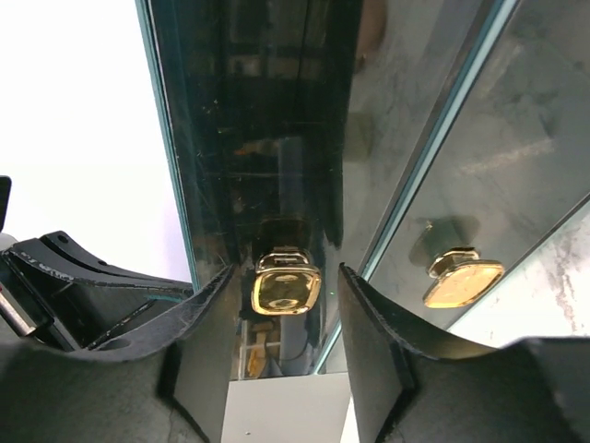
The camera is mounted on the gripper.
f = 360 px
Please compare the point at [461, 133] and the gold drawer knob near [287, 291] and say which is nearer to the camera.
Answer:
The point at [461, 133] is in front.
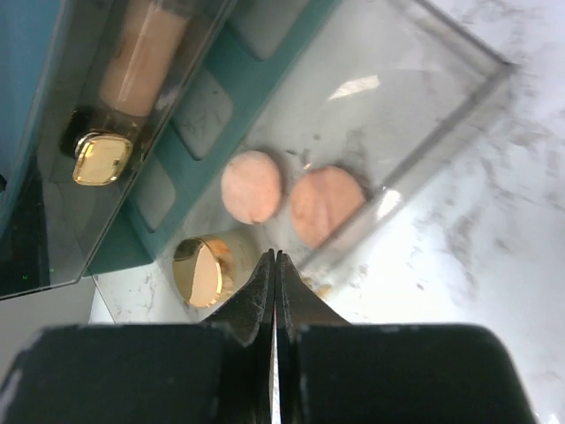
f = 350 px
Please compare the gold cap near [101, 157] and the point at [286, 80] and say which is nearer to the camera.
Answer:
The gold cap near [101, 157] is in front.
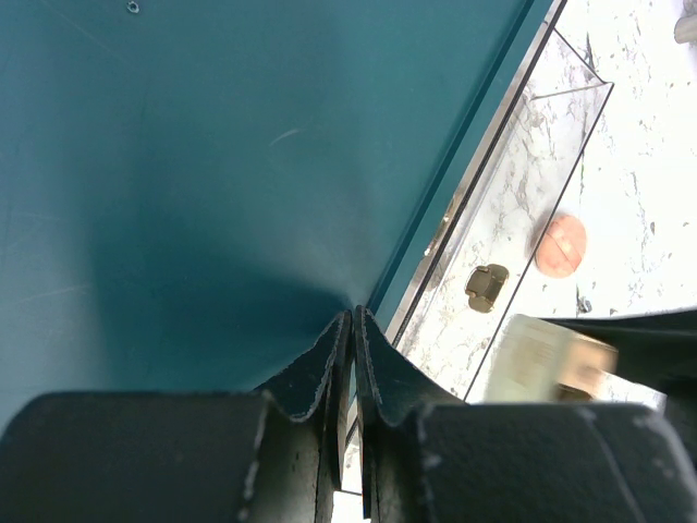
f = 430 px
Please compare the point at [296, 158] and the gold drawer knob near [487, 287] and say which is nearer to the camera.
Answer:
The point at [296, 158] is in front.
